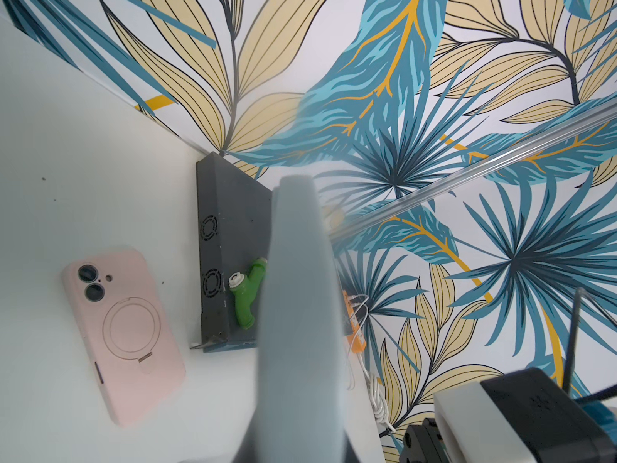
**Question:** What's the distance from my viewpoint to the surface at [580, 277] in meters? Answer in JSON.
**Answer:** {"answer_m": 0.629}

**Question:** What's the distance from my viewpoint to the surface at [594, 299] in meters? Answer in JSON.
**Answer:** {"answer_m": 0.608}

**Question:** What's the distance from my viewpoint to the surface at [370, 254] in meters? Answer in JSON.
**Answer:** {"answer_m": 0.889}

